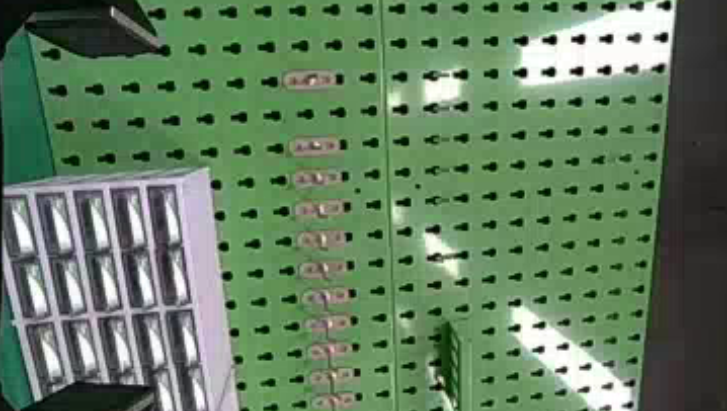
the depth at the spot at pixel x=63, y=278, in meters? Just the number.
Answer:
0.526
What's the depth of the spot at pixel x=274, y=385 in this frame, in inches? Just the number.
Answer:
29.6
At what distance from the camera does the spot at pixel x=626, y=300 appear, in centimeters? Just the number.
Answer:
80.6
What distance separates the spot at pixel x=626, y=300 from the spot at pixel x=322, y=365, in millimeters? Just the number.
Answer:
575
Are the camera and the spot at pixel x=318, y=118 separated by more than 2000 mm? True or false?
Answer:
False.
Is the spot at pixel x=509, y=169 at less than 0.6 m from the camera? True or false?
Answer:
False.
